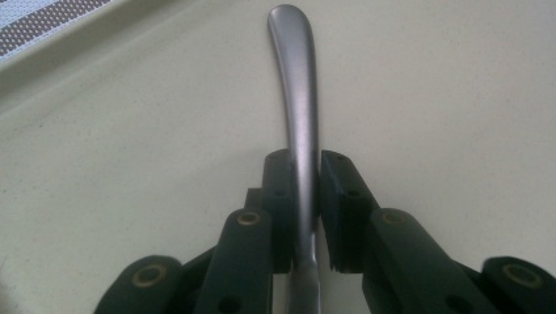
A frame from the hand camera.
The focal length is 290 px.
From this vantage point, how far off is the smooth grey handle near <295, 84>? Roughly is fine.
10 cm, roughly.

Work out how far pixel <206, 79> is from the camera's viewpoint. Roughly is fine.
I'd say 12 cm.

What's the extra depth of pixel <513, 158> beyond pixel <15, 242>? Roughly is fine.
It's 2 cm deeper.

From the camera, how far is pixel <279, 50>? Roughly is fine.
It's 11 cm away.

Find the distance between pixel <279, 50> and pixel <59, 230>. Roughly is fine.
That's roughly 11 cm.

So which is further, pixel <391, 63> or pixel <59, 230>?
Pixel <391, 63> sits farther back.

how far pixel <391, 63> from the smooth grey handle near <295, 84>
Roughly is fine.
I'd say 5 cm.

